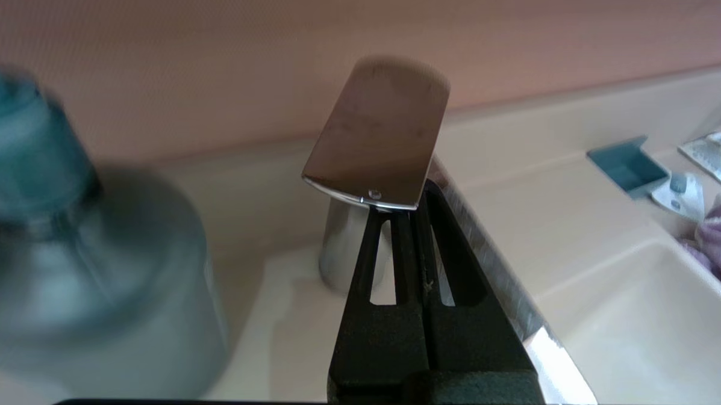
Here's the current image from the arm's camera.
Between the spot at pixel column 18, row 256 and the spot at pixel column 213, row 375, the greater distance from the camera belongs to the spot at pixel column 213, row 375.
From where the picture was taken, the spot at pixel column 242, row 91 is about 203 mm away.
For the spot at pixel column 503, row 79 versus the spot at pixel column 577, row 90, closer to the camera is the spot at pixel column 503, row 79.
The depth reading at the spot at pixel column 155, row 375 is 177 mm.
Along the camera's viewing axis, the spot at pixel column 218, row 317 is 199 mm out.
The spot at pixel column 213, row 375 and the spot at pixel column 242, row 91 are 159 mm apart.
